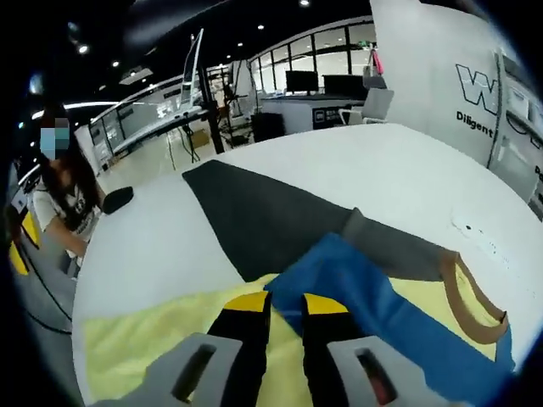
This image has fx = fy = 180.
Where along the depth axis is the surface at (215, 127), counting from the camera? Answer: Along the camera's viewing axis, the surface at (215, 127) is 0.572 meters out.
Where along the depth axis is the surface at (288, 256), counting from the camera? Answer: Along the camera's viewing axis, the surface at (288, 256) is 0.162 meters out.
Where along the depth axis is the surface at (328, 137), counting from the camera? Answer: Along the camera's viewing axis, the surface at (328, 137) is 0.443 meters out.
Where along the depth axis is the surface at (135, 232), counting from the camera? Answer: Along the camera's viewing axis, the surface at (135, 232) is 0.207 meters out.
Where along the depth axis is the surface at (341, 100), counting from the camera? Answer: Along the camera's viewing axis, the surface at (341, 100) is 1.752 meters out.
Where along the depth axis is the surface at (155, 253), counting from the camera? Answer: Along the camera's viewing axis, the surface at (155, 253) is 0.174 meters out.
